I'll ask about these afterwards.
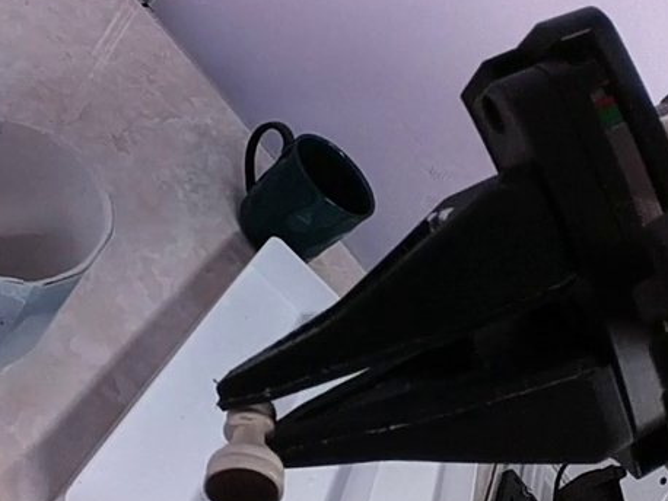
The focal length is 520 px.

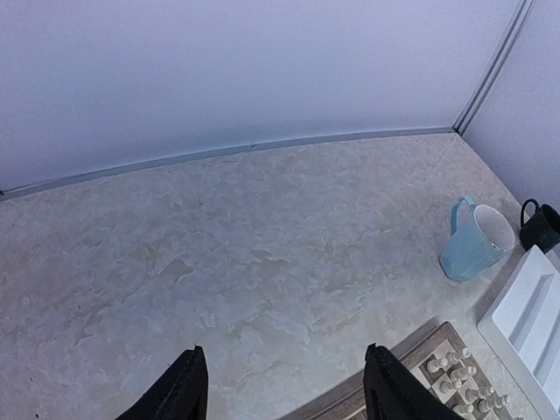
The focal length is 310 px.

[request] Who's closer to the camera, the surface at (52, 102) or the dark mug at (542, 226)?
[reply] surface at (52, 102)
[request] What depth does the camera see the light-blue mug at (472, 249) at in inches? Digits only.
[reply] 14.7
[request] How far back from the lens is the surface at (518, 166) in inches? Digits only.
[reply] 26.1
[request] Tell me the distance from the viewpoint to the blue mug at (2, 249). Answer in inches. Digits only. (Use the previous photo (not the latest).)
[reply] 9.1
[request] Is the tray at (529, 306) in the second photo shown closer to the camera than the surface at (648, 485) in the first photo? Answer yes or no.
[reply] no
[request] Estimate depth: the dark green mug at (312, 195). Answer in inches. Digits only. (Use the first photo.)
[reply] 15.4
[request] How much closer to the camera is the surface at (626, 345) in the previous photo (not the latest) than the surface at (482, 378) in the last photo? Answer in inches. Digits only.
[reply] 9.0
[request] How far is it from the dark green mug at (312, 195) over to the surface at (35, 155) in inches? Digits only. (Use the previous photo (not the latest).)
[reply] 8.8
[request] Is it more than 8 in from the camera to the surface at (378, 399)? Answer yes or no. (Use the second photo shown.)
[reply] no
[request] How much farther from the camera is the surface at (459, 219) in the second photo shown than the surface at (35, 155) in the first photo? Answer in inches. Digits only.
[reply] 12.9
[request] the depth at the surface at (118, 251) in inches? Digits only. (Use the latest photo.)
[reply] 14.5
